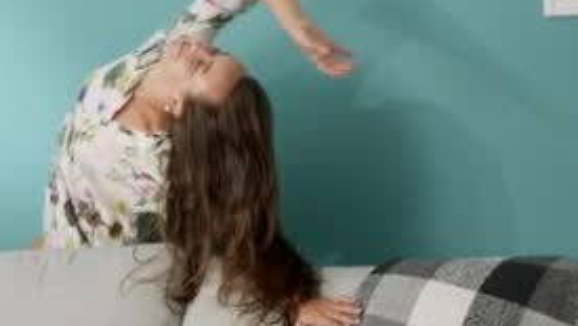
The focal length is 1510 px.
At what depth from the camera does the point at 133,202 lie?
3609mm

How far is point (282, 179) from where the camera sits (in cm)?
403

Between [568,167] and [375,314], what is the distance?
82 centimetres

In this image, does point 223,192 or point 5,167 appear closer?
point 223,192

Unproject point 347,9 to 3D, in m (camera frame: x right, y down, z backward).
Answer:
(0.15, -0.40, -3.94)

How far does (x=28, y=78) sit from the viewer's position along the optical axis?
420 cm

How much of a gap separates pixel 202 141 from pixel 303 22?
0.38 m

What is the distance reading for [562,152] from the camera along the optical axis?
3.82 m

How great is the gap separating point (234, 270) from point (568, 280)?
28.7 inches

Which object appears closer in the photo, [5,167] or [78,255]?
[78,255]

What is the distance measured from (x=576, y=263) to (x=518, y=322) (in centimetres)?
23

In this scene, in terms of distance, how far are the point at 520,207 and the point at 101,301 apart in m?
1.11

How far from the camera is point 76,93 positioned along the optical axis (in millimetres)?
4160

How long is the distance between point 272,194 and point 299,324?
316 millimetres

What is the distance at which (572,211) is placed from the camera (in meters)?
3.83

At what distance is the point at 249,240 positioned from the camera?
340cm

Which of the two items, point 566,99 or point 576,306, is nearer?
point 576,306

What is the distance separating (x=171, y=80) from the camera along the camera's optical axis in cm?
351

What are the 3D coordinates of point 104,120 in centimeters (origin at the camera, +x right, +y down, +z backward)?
(-44, -10, -361)

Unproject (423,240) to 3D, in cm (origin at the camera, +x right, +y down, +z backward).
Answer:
(34, 20, -393)

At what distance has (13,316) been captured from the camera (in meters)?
3.52
